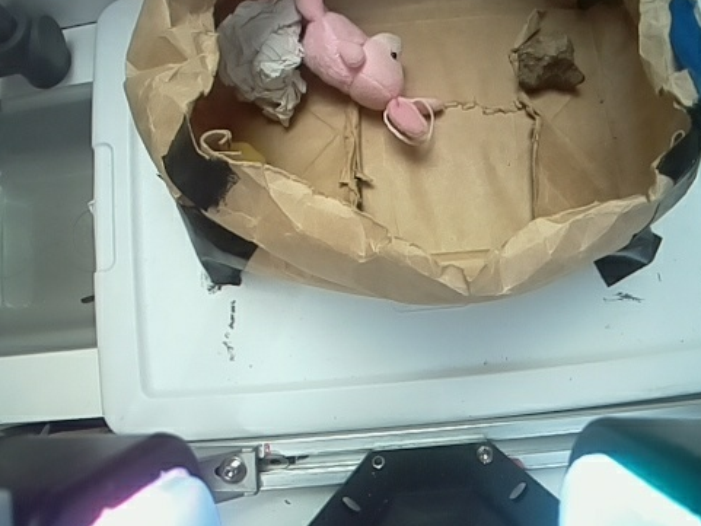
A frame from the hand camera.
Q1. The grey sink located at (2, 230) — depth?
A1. 0.387 meters

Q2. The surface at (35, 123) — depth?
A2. 0.355 meters

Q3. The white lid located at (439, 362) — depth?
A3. 0.272 meters

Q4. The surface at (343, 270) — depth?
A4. 0.173 meters

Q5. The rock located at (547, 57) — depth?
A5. 0.265 meters

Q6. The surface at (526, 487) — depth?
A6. 0.244 meters

